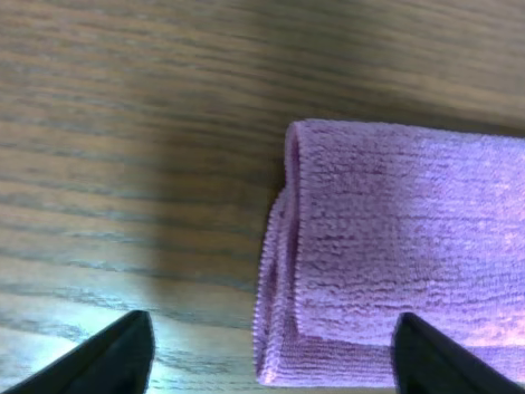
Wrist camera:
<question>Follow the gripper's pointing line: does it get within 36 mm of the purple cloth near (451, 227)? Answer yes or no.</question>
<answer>No.</answer>
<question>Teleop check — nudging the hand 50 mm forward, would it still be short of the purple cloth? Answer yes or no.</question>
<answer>No.</answer>
